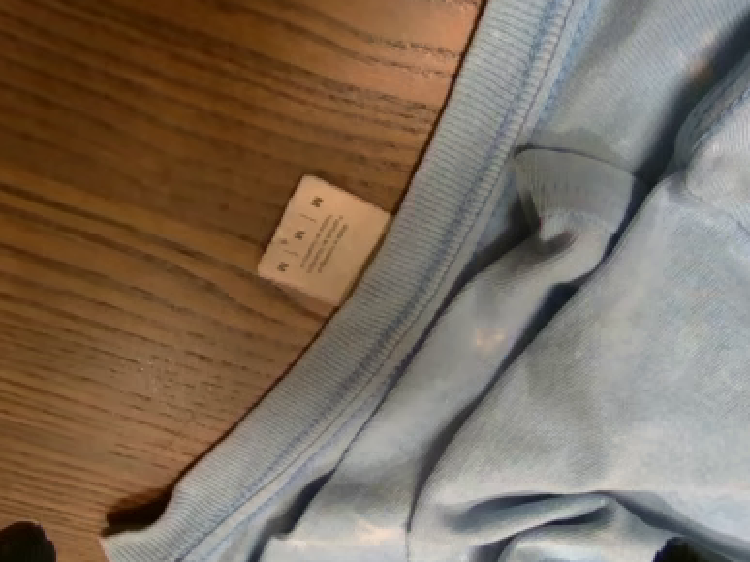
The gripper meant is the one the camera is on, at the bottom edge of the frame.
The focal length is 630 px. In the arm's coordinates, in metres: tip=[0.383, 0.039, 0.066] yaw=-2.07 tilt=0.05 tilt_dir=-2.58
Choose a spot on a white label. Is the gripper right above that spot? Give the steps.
White label: at (334, 225)
Going straight down, the gripper lands at: (340, 338)
Offset right in the image ≈ -0.001 m
Offset up in the image ≈ 0.029 m
Image right, in the arm's axes = (cos(yaw), sin(yaw)) = (cos(-2.07), sin(-2.07)) = (-0.479, -0.878)
Image up, in the arm's axes = (-sin(yaw), cos(yaw)) = (0.878, -0.479)
Move = offset right * image right + offset up * image up = -0.001 * (-0.479, -0.878) + 0.029 * (0.878, -0.479) = (0.026, -0.013) m
Goal = tip + move = (0.383, 0.039) + (0.026, -0.013) = (0.409, 0.026) m
Length of the move = sqrt(0.026^2 + (-0.013)^2) = 0.029 m
Lined up (within 0.02 m)? 0.029 >= 0.02, so no
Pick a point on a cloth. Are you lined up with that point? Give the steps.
Cloth: at (638, 355)
Going straight down, the gripper lands at: (340, 338)
Offset right in the image ≈ 0.069 m
Offset up in the image ≈ 0.003 m
Image right, in the arm's axes = (cos(yaw), sin(yaw)) = (cos(-2.07), sin(-2.07)) = (-0.479, -0.878)
Image up, in the arm's axes = (-sin(yaw), cos(yaw)) = (0.878, -0.479)
Move = offset right * image right + offset up * image up = 0.069 * (-0.479, -0.878) + 0.003 * (0.878, -0.479) = (-0.030, -0.062) m
Goal = tip + move = (0.383, 0.039) + (-0.030, -0.062) = (0.353, -0.023) m
Length of the move = sqrt((-0.030)^2 + (-0.062)^2) = 0.069 m
Lined up (within 0.02 m)? 0.069 >= 0.02, so no
